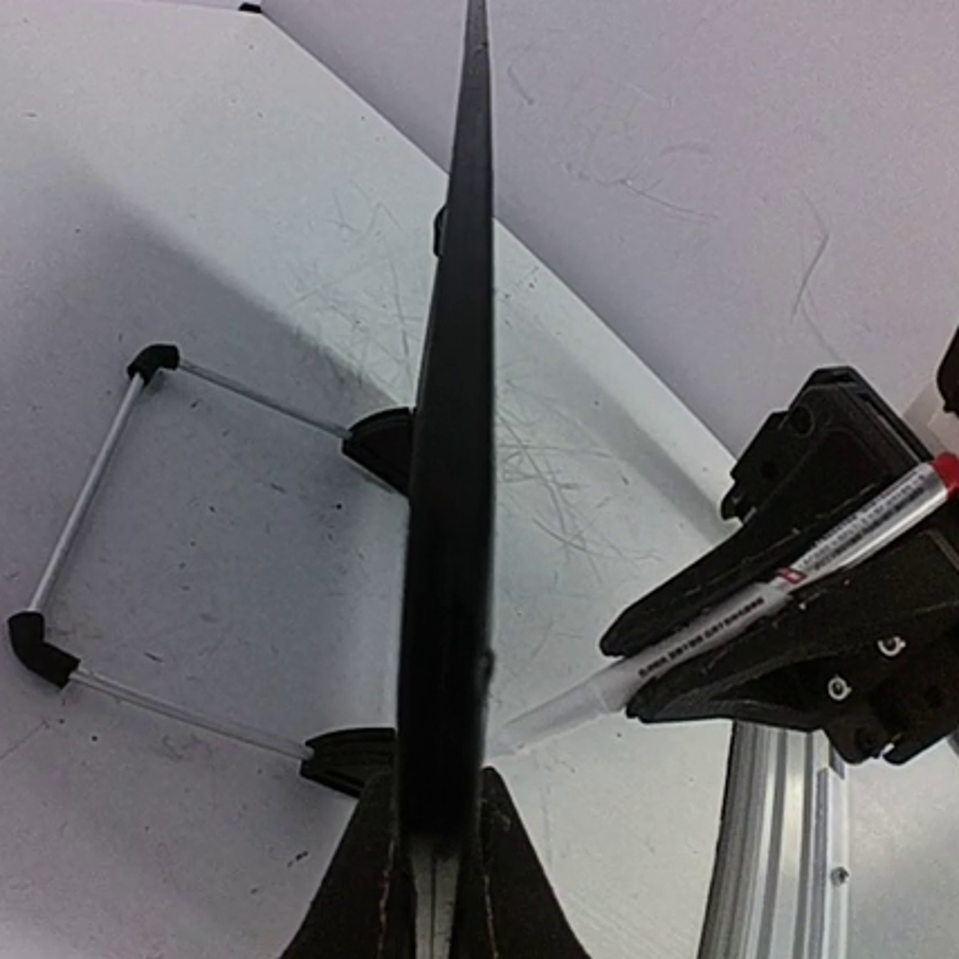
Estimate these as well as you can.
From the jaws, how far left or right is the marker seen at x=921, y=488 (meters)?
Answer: Estimate: 0.107 m right.
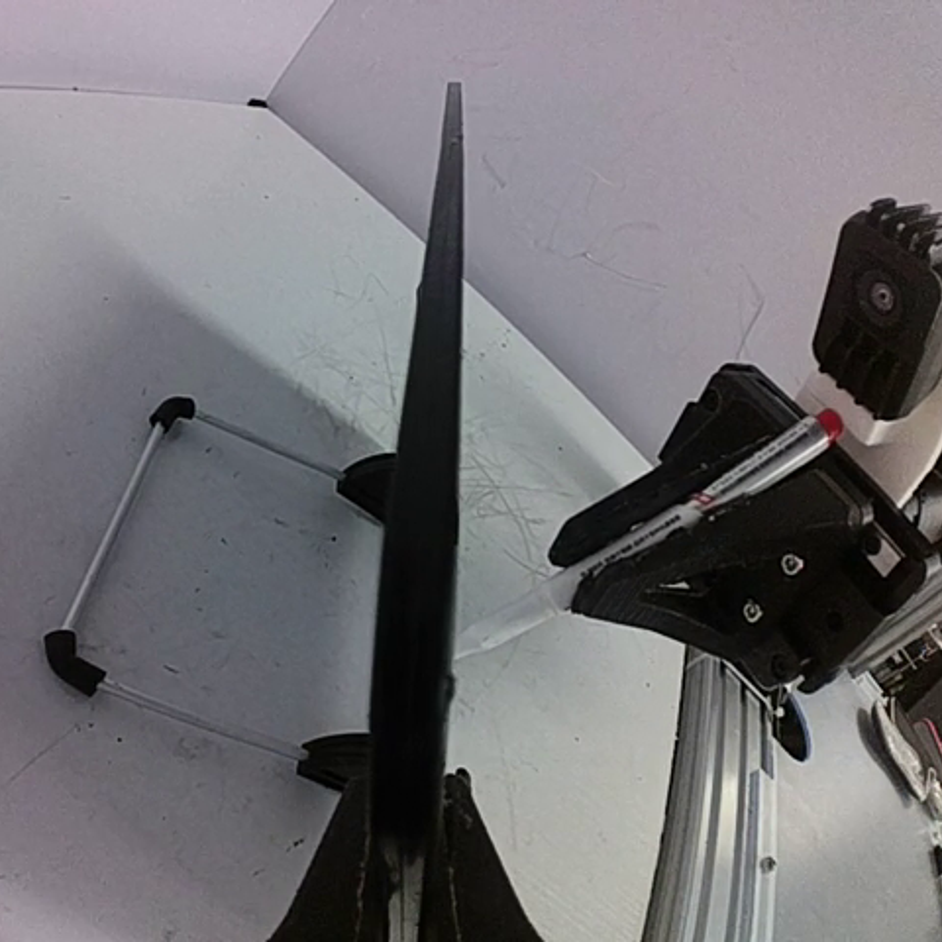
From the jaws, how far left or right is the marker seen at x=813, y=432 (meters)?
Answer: Estimate: 0.112 m right.
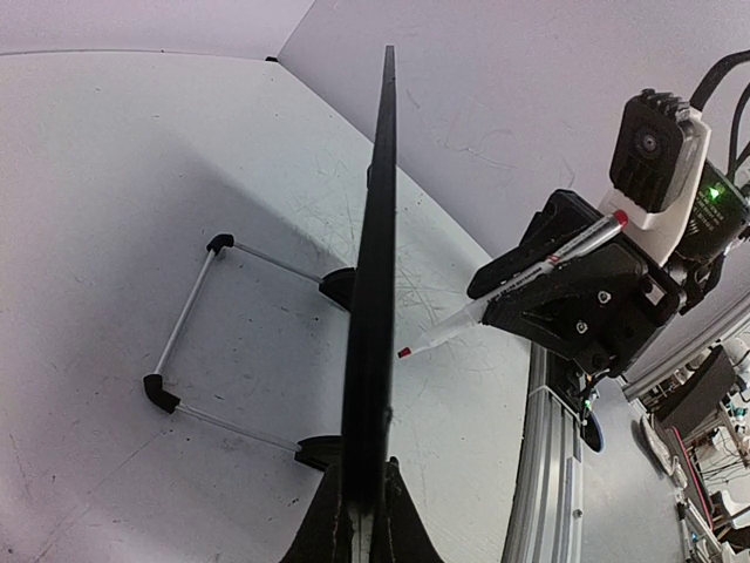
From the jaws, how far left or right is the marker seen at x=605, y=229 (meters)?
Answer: Estimate: 0.117 m right.
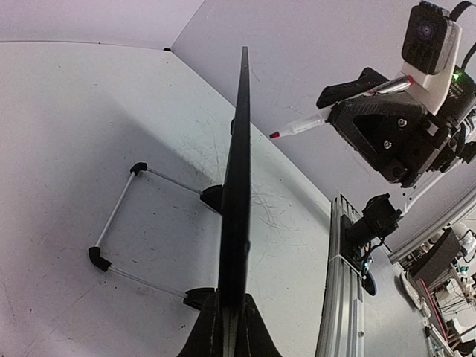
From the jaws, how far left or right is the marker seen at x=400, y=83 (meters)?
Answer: Estimate: 0.134 m right.
